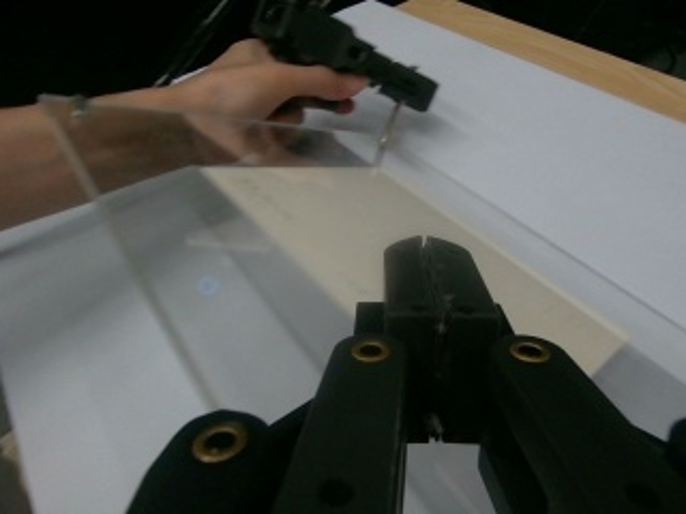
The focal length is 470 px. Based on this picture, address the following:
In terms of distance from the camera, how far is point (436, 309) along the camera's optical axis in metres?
0.082

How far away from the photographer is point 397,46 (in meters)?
0.509

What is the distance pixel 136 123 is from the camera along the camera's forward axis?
28.9 cm

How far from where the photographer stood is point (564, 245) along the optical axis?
0.294 m

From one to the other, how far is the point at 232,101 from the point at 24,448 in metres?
0.230

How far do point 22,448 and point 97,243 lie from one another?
153mm

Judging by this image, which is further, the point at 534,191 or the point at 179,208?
the point at 179,208

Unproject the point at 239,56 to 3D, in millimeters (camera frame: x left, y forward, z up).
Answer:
(70, 322, 136)

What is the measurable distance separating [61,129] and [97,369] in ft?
0.462

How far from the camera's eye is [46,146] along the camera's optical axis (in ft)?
0.906

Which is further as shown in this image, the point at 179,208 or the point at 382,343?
the point at 179,208

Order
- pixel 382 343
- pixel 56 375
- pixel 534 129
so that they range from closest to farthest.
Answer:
pixel 382 343 < pixel 56 375 < pixel 534 129

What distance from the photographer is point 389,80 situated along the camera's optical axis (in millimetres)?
326

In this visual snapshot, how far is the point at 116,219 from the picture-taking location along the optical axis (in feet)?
1.233

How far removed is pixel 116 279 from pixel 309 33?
21.2cm

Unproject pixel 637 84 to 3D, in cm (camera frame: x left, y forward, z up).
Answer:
(-28.7, 43.2, 16.8)

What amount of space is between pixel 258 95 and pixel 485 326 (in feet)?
0.881

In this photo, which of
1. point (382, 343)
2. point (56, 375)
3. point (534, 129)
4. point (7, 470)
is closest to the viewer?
point (382, 343)

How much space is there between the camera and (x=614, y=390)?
0.750 feet

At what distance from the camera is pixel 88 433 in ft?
0.853

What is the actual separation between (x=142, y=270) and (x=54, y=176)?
0.271 ft

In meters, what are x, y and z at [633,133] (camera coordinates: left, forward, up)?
(-0.233, 0.356, 0.099)

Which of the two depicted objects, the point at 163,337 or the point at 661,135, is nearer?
the point at 163,337
